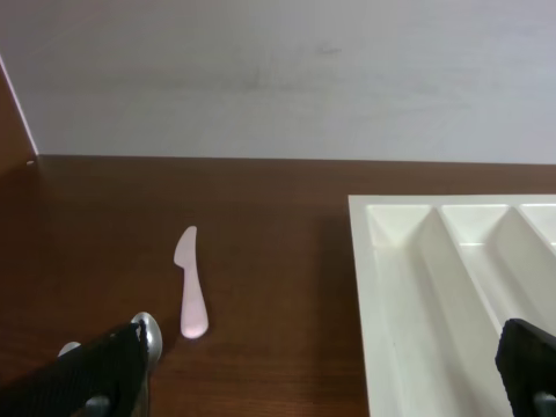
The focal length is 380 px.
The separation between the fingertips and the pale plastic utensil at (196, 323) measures 0.24 meters.
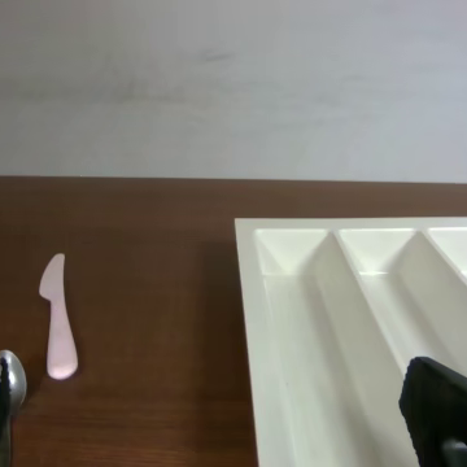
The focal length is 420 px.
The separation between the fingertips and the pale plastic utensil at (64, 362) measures 0.24 meters.
